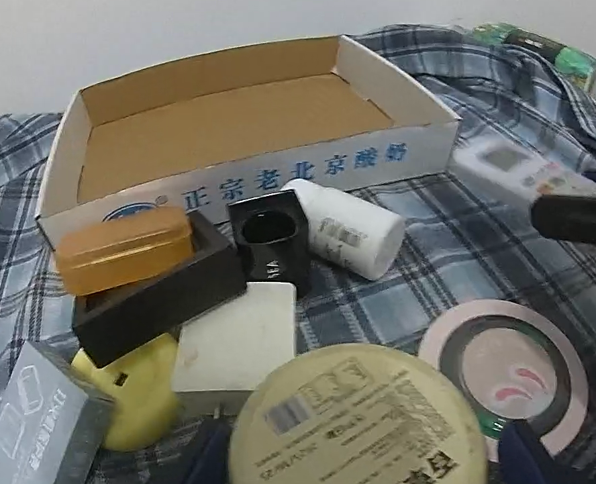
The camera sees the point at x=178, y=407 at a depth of 14.5 cm.
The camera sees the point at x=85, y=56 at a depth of 35.4 cm.
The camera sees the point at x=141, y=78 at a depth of 31.4 cm.
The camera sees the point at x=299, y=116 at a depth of 31.0 cm.
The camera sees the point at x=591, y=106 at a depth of 28.6 cm.
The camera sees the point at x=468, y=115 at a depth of 30.1 cm.
